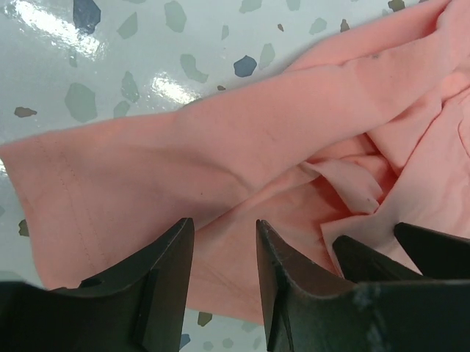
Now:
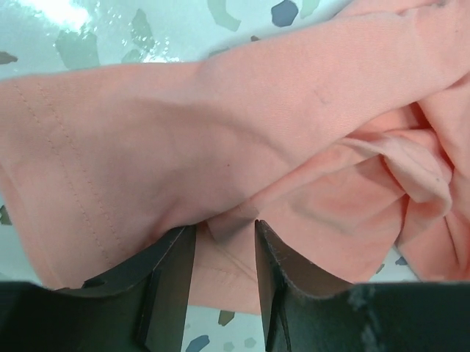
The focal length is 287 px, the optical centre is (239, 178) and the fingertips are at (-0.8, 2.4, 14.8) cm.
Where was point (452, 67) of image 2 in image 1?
[389, 106]
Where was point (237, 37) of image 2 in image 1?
[206, 87]
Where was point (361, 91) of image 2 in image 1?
[305, 129]
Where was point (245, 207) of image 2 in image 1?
[216, 226]
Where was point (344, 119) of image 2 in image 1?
[291, 152]
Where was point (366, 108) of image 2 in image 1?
[309, 143]
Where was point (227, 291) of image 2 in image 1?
[205, 295]
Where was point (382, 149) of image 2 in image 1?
[326, 175]
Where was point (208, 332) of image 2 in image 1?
[188, 331]
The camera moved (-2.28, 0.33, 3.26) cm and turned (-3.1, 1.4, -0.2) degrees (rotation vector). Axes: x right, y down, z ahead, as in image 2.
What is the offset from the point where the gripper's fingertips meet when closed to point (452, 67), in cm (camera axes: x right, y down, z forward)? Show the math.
In image 1: (389, 106)
Lens distortion: small
Corrected for the turn = (389, 106) rotated by (3.1, -1.4, 0.2) degrees = (383, 91)
Parallax in x = 383 - 452 = -69 px
Pixels from centre = 383 - 239 = 144 px
Depth = (focal length × move right - pixels from centre × move ahead) / parallax = (287 × (-2.28) - 144 × 3.26) / (-69) = (-654.36 - 469.44) / (-69) = -1123.8 / (-69) = 16.3 cm
Right of the camera ≈ 12.3 cm
Down from the camera ≈ -6.4 cm
From the fingertips = (right, down, depth) - fingertips = (12.3, -6.4, 16.3) - (-0.8, 2.4, 14.8) = (13.1, -8.8, 1.5) cm
Between the fingers? no
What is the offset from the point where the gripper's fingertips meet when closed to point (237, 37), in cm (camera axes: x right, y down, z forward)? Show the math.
In image 1: (206, 87)
Lens distortion: small
Corrected for the turn = (206, 87) rotated by (3.1, -1.4, 0.2) degrees = (199, 69)
Parallax in x = 199 - 237 = -38 px
Pixels from centre = 199 - 239 = -40 px
Depth = (focal length × move right - pixels from centre × move ahead) / parallax = (287 × (-2.28) - (-40) × 3.26) / (-38) = (-654.36 - (-130.4)) / (-38) = -523.96 / (-38) = 13.8 cm
Right of the camera = (x - centre x) × depth / focal length = (237 - 239) × 13.8 / 287 = -0.1 cm
Down from the camera = (y - centre y) × depth / focal length = (37 - 178) × 13.8 / 287 = -6.8 cm
From the fingertips = (right, down, depth) - fingertips = (-0.1, -6.8, 13.8) - (-0.8, 2.4, 14.8) = (0.7, -9.2, -1.0) cm
Between the fingers? no
